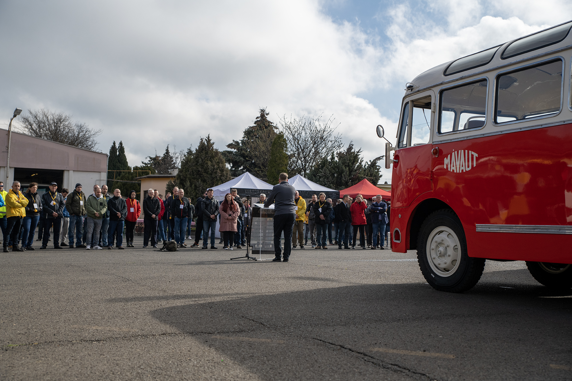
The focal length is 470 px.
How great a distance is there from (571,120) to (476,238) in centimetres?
172

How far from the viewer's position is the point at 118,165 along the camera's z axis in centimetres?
7469

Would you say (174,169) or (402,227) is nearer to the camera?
(402,227)

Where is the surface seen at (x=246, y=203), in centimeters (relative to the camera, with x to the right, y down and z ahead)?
(-152, 51, 1808)

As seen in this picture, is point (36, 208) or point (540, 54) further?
point (36, 208)

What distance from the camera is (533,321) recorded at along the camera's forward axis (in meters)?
4.68

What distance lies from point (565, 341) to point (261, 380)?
8.64 feet

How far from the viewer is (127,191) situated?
6078cm

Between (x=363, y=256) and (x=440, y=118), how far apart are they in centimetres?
756

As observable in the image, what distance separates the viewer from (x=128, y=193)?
61.8 metres

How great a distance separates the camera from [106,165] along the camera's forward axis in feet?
109

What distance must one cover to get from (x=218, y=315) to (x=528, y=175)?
3721 millimetres

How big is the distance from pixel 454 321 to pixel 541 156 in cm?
209

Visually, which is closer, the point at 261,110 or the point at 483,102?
the point at 483,102

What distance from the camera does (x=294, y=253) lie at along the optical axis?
14102 millimetres

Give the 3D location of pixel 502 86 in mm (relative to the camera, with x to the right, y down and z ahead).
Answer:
(2660, -1284, 5836)

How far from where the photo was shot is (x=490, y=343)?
3.83 m

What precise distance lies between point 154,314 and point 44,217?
11.9 m

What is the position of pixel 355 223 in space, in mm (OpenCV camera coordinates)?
(2565, 1243, 17625)

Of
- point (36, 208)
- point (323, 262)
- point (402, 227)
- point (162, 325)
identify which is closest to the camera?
point (162, 325)

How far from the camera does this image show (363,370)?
3.12 meters

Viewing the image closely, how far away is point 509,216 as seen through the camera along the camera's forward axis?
553 centimetres

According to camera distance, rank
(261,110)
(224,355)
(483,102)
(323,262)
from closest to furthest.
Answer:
(224,355) < (483,102) < (323,262) < (261,110)
